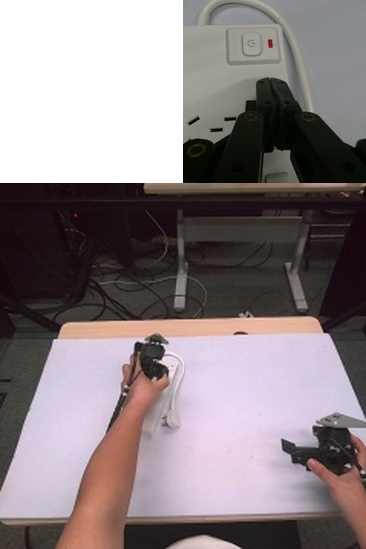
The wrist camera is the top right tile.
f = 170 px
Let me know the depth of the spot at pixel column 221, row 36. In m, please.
About 0.119 m.
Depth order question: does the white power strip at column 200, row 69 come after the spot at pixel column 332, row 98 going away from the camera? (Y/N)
N.
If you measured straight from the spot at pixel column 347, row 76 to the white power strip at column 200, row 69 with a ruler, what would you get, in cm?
Estimated: 12.6 cm.
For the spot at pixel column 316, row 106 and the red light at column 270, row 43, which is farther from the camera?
The farther one is the spot at pixel column 316, row 106.
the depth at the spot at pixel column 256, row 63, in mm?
Its depth is about 119 mm.
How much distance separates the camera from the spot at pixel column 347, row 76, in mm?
The camera is 157 mm from the spot at pixel column 347, row 76.
